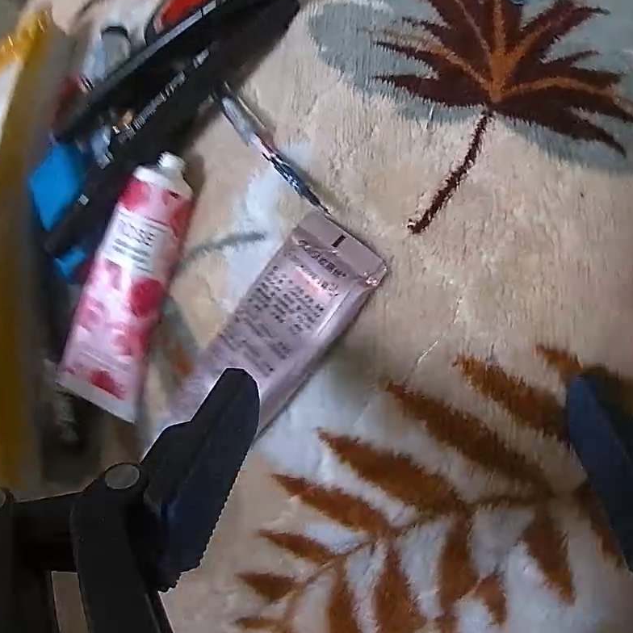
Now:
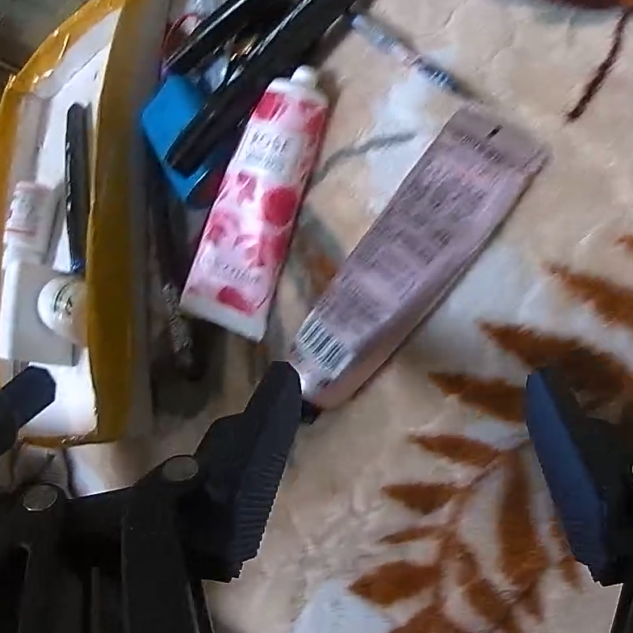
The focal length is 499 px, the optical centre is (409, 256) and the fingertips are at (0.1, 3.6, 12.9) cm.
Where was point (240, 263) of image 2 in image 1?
[110, 349]
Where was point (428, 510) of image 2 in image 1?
[273, 600]
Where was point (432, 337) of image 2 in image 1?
[274, 443]
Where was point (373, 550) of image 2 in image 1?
[228, 630]
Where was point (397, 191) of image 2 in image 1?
[245, 296]
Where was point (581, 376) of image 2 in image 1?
[414, 494]
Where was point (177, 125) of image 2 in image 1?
[59, 198]
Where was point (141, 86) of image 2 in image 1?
[35, 148]
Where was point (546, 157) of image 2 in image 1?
[387, 270]
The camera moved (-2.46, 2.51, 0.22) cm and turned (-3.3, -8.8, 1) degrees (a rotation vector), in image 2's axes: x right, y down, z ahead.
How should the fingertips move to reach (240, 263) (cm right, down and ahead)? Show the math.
In image 1: (110, 349)
Lens distortion: too large to triangulate
Depth by eye ≈ 18.0 cm
Right of the camera ≈ -6.3 cm
Down from the camera ≈ 0.2 cm
Offset = (right, down, depth) − fingertips = (-6.3, 0.2, 18.0) − (0.1, 3.6, 12.9) = (-6.4, -3.4, 5.1) cm
Between the fingers? no
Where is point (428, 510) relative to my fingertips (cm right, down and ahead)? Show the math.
In image 1: (273, 600)
Lens distortion: too large to triangulate
Depth by eye ≈ 13.2 cm
Right of the camera ≈ 0.6 cm
Down from the camera ≈ 7.4 cm
Offset = (right, down, depth) − fingertips = (0.6, 7.4, 13.2) − (0.1, 3.6, 12.9) = (0.5, 3.8, 0.3) cm
Between the fingers? no
